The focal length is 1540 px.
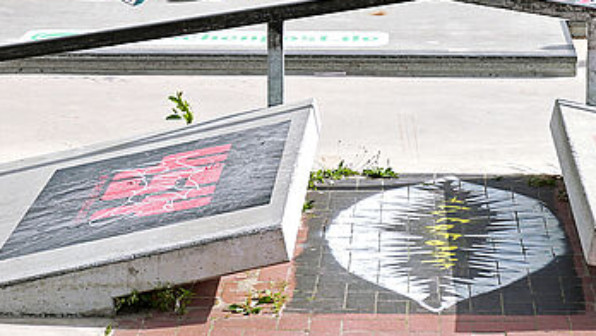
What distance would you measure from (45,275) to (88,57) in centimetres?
500

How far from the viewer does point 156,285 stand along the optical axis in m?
6.05

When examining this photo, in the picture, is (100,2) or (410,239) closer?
(410,239)

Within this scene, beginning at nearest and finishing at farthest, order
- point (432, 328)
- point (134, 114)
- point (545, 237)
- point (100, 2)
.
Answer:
1. point (432, 328)
2. point (545, 237)
3. point (134, 114)
4. point (100, 2)

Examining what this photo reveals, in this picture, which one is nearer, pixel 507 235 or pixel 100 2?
pixel 507 235

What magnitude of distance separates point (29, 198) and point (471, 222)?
2055 millimetres

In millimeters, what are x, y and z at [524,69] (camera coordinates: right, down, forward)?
(1585, -687, 10699)

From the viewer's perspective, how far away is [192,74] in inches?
430

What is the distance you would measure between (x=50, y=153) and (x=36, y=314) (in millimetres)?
2624

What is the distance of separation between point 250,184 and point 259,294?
0.49 m

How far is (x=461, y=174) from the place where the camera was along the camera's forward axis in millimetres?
8094

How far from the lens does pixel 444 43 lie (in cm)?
1117

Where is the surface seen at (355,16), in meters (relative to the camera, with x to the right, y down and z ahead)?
(0.47, -1.25, 12.64)

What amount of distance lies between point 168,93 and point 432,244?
153 inches

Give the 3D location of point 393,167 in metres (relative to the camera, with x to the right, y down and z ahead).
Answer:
(0.51, 0.00, 8.25)

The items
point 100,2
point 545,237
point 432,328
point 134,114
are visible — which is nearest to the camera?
point 432,328

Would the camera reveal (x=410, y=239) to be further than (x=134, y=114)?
No

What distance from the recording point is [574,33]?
41.1ft

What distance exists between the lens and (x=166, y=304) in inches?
247

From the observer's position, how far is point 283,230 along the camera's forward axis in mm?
5851

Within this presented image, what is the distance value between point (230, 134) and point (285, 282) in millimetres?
1253

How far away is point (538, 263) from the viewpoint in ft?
21.8

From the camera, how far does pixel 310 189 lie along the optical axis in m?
7.86
